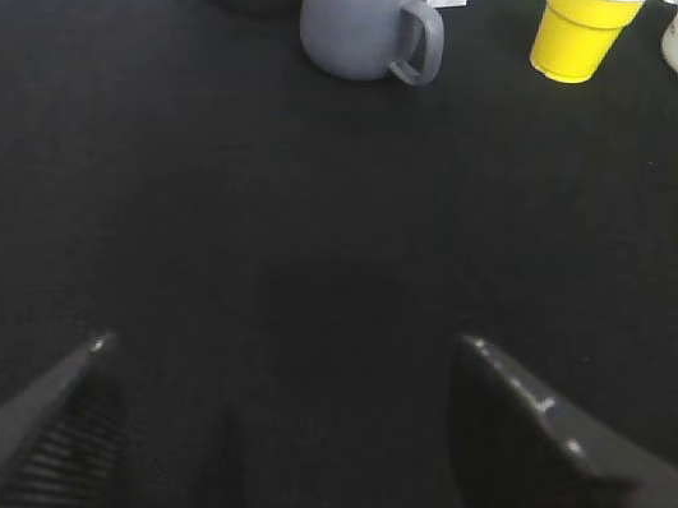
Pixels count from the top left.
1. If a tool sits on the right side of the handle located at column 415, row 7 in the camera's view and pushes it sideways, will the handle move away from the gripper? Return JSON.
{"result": "no"}
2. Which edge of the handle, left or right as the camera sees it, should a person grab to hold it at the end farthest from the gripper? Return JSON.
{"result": "right"}
